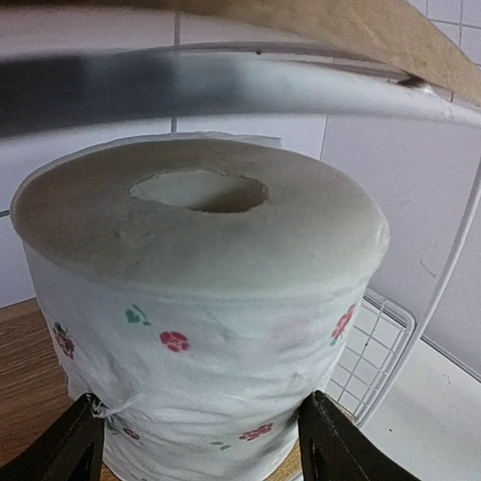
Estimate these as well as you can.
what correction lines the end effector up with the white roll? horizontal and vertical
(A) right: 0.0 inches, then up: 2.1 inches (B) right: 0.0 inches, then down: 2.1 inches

A

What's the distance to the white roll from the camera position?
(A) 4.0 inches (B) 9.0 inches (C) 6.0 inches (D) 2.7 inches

D

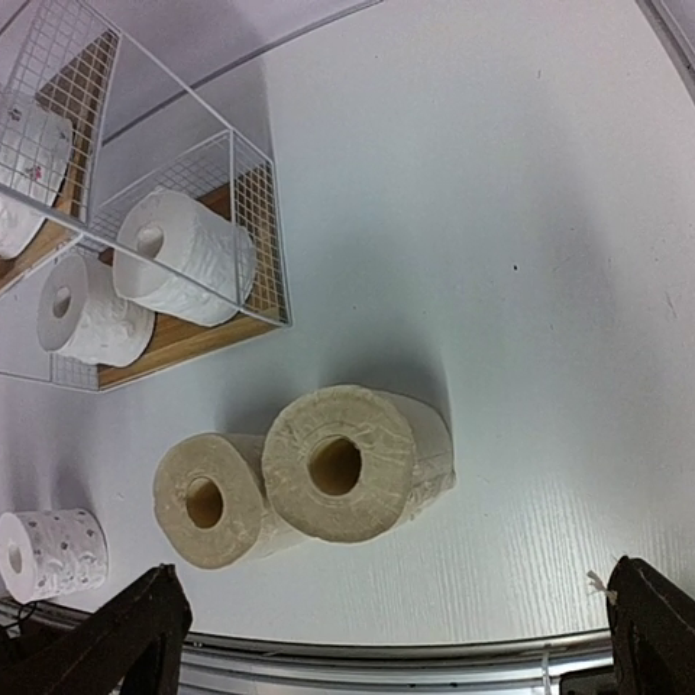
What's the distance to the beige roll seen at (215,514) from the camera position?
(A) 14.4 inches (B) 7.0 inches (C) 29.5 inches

A

